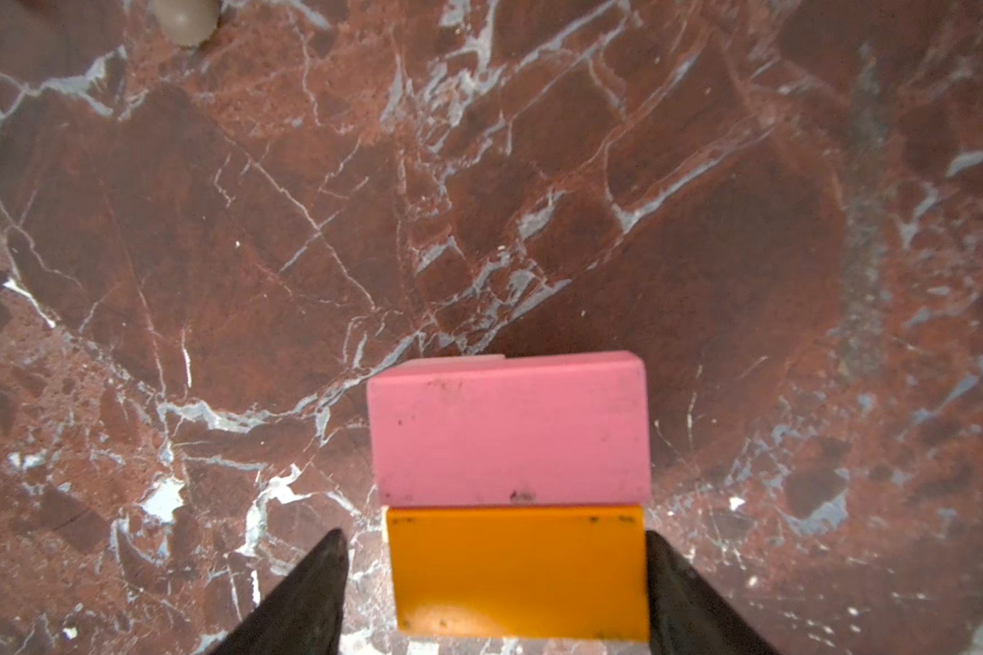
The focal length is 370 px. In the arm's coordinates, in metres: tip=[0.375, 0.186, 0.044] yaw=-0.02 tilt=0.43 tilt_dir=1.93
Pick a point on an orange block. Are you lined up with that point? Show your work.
Orange block: pixel (536, 571)
Going straight down, the gripper lands at: (484, 547)
Error right in the image ≈ 0.014 m
Error up in the image ≈ 0.002 m
Image right, in the arm's axes = (cos(yaw), sin(yaw)) = (cos(-0.02), sin(-0.02)) = (1.000, -0.020)
Image up, in the arm's axes = (-sin(yaw), cos(yaw)) = (0.020, 1.000)
Move = error right · image right + error up · image up = 0.014 · (1.000, -0.020) + 0.002 · (0.020, 1.000) = (0.014, 0.002) m
Goal = tip + move = (0.375, 0.186) + (0.014, 0.002) = (0.389, 0.188) m
Distance to move = √(0.014² + 0.002²) = 0.014 m
Lined up (within 0.02 m)? 0.014 < 0.02, so yes
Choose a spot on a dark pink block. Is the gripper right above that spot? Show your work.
Dark pink block: pixel (496, 429)
Going straight down, the gripper lands at: (484, 547)
Error right in the image ≈ 0.004 m
Error up in the image ≈ 0.032 m
Image right, in the arm's axes = (cos(yaw), sin(yaw)) = (cos(-0.02), sin(-0.02)) = (1.000, -0.020)
Image up, in the arm's axes = (-sin(yaw), cos(yaw)) = (0.020, 1.000)
Move = error right · image right + error up · image up = 0.004 · (1.000, -0.020) + 0.032 · (0.020, 1.000) = (0.005, 0.032) m
Goal = tip + move = (0.375, 0.186) + (0.005, 0.032) = (0.380, 0.218) m
Distance to move = √(0.005² + 0.032²) = 0.032 m
Lined up (within 0.02 m)? 0.032 ≥ 0.02, so no
